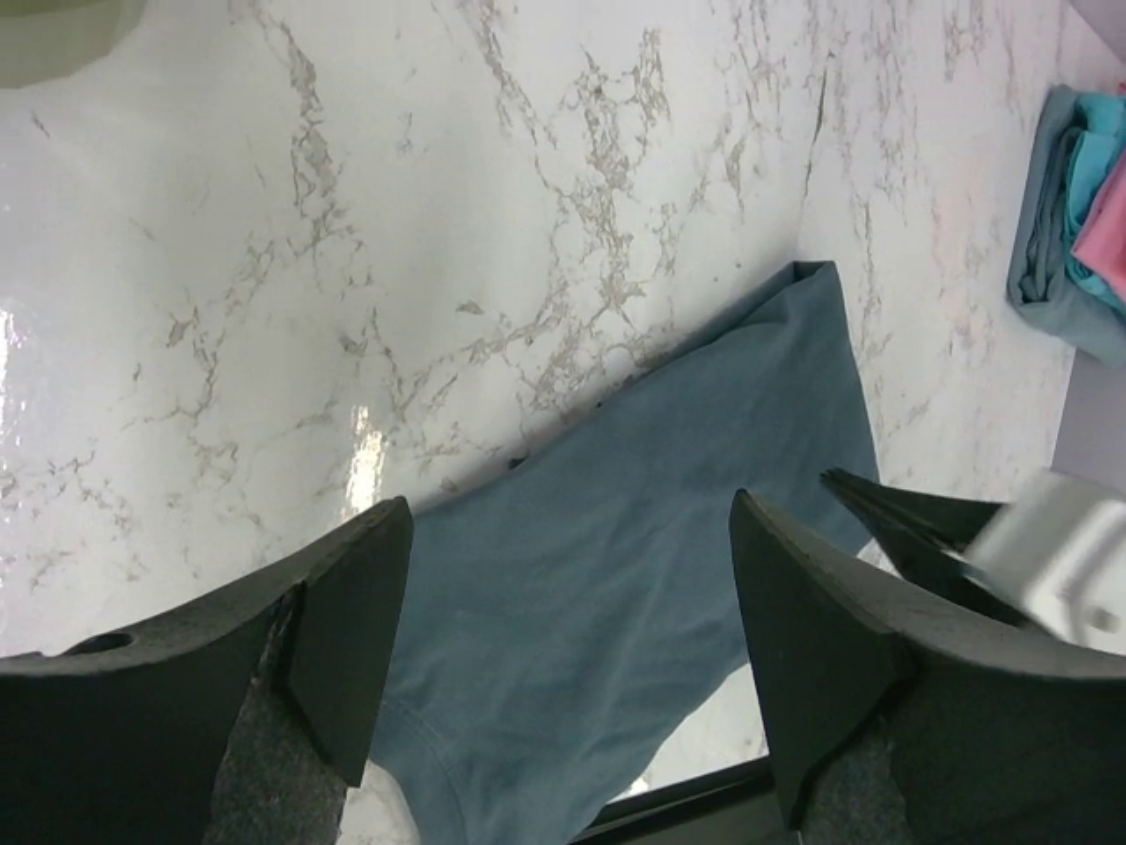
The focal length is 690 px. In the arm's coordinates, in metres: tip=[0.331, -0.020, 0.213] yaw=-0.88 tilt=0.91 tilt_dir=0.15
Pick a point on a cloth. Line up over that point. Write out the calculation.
Cloth: pixel (569, 625)
Going straight down, the gripper lands at: (326, 416)
Offset right in the image ≈ 0.128 m
Offset up in the image ≈ -0.131 m
Image right, in the arm's axes = (cos(yaw), sin(yaw)) = (cos(-0.88), sin(-0.88)) = (0.637, -0.771)
Image up, in the arm's axes = (-sin(yaw), cos(yaw)) = (0.771, 0.637)
Move = offset right × image right + offset up × image up = 0.128 × (0.637, -0.771) + (-0.131) × (0.771, 0.637) = (-0.019, -0.182) m
Target = tip + move = (0.331, -0.020) + (-0.019, -0.182) = (0.312, -0.202) m
Length of the move = √((-0.019)² + (-0.182)²) = 0.183 m
Lined up already (within 0.02 m)? 0.183 ≥ 0.02, so no
